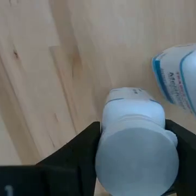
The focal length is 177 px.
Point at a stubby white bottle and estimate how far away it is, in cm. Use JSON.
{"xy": [136, 155], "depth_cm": 7.3}
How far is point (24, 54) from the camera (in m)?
0.282
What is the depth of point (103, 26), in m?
0.152
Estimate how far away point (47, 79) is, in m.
0.296
